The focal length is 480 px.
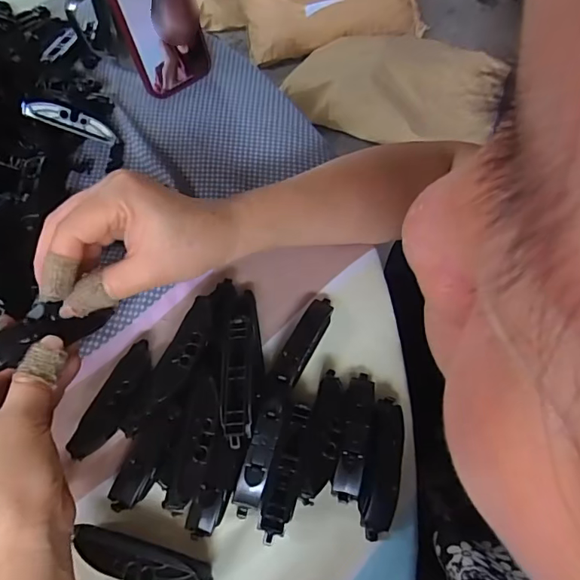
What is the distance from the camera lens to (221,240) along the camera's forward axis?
29.0 cm

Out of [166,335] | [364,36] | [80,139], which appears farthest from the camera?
[364,36]

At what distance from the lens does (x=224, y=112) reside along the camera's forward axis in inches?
19.02

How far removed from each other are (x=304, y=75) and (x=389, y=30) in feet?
1.868

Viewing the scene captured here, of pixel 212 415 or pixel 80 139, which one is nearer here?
pixel 212 415

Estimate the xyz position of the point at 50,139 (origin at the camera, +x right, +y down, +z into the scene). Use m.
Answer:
(-0.208, -0.130, 0.417)

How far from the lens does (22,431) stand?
0.229m

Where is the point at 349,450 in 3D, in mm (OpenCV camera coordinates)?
(36, 95, 287)

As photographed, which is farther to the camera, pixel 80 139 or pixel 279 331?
pixel 80 139

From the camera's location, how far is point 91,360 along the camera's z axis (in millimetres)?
331

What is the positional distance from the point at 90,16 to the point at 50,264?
402mm

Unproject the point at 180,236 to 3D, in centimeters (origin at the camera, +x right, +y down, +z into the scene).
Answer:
(-6.2, -3.0, 27.3)

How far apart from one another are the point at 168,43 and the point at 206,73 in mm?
51

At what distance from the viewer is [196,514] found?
0.275m

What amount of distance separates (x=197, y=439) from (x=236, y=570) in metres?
0.074

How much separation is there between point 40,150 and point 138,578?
338 millimetres

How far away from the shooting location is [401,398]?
326 millimetres

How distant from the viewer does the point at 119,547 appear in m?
0.259

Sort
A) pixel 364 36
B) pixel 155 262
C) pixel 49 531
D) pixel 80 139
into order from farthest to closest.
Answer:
1. pixel 364 36
2. pixel 80 139
3. pixel 155 262
4. pixel 49 531

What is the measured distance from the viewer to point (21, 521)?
210 mm

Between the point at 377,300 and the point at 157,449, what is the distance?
183mm

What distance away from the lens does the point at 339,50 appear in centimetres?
168.7

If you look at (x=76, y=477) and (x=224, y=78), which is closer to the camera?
(x=76, y=477)
